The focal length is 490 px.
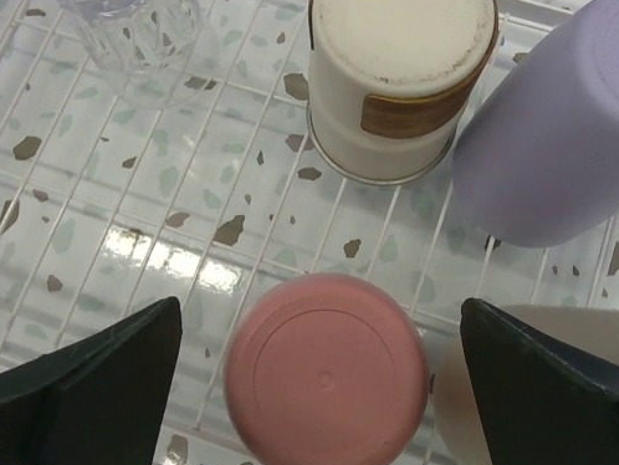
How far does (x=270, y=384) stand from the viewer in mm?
126

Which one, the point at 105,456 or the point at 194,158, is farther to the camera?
the point at 194,158

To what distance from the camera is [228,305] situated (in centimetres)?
28.3

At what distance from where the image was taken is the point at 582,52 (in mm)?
144

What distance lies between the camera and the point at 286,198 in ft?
0.97

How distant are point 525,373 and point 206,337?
0.21 m

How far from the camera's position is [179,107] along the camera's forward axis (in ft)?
1.03

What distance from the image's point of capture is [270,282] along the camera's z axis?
28.5 cm

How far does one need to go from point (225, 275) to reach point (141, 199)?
0.07 meters

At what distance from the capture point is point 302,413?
12.3 cm

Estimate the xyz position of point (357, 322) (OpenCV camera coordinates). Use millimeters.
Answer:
(13, 24, 128)

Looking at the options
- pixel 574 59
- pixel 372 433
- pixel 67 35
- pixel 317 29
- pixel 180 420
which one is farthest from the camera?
pixel 67 35

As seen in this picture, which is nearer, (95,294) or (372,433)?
(372,433)

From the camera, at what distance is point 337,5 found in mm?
174

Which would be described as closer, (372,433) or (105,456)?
(105,456)

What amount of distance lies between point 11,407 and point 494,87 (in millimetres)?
306

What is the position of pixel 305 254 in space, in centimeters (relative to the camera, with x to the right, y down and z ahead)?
(-0.2, 1.3, 28.8)

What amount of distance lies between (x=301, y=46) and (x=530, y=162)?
0.19m

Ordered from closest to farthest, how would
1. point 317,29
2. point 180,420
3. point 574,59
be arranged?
point 574,59
point 317,29
point 180,420

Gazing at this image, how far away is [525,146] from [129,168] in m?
0.23

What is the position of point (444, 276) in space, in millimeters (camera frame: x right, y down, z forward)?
(78, 26, 280)

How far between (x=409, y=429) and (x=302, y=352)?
35 millimetres

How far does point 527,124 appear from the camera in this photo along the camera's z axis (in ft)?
0.56
